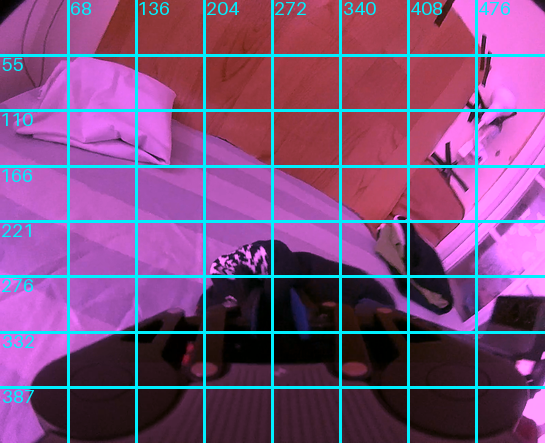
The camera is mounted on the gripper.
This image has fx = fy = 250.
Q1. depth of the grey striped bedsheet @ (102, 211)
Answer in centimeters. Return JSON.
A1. {"value_cm": 18.0}

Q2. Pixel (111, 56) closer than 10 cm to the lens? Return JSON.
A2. {"value": false}

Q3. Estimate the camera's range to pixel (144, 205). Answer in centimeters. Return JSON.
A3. {"value_cm": 21.6}

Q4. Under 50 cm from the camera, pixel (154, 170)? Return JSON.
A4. {"value": true}

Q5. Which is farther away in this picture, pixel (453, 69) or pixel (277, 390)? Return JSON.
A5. {"value": "pixel (453, 69)"}

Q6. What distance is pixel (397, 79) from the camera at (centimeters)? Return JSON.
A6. {"value_cm": 41.4}

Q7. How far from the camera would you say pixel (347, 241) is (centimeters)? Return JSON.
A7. {"value_cm": 44.1}

